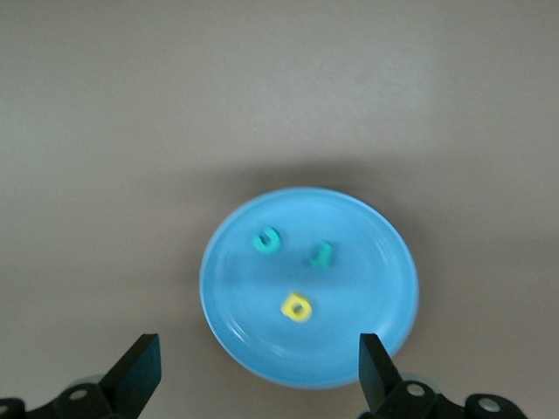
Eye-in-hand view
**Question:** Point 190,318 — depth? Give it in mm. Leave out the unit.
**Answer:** 353

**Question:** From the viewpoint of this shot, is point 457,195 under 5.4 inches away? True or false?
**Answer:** False.

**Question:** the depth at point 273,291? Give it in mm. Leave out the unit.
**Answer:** 331

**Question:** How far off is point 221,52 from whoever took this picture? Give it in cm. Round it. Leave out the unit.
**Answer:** 29

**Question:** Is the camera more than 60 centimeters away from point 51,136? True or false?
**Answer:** False.

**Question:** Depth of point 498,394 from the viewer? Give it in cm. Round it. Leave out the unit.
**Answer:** 34

